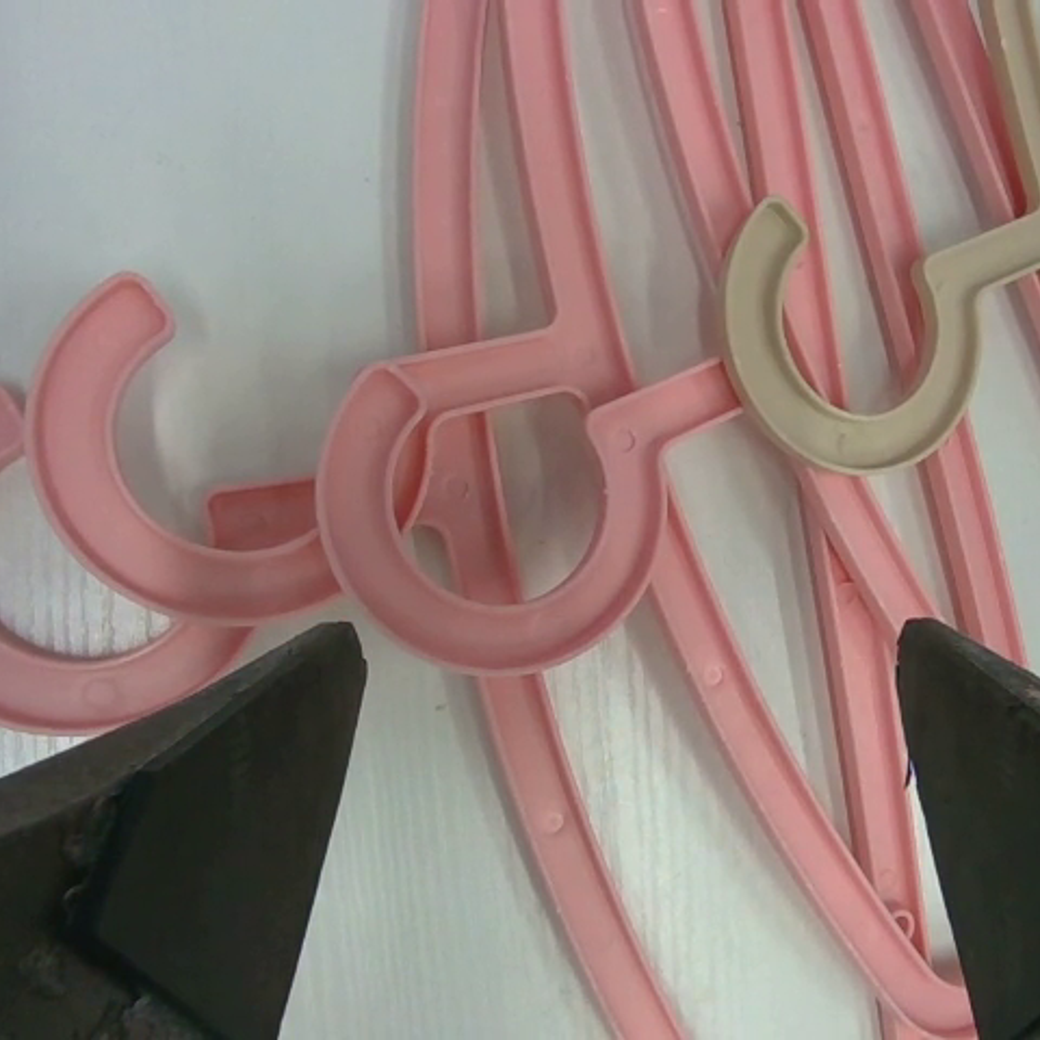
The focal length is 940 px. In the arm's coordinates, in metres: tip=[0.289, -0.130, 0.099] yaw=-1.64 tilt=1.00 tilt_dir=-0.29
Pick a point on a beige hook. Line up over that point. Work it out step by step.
Beige hook: pixel (850, 443)
Where the gripper would land: (536, 629)
Gap right in the image: about 0.084 m
Gap up in the image: about 0.047 m
Image right, in the arm's axes = (cos(yaw), sin(yaw)) = (cos(-1.64), sin(-1.64)) = (-0.069, -0.998)
Image up, in the arm's axes = (-sin(yaw), cos(yaw)) = (0.998, -0.069)
Move = gap right * image right + gap up * image up = 0.084 * (-0.069, -0.998) + 0.047 * (0.998, -0.069) = (0.041, -0.087) m
Target = tip + move = (0.289, -0.130) + (0.041, -0.087) = (0.330, -0.217) m
Distance to move = sqrt(0.041^2 + (-0.087)^2) = 0.096 m
Already lined up (within 0.02 m)? 0.096 >= 0.02, so no
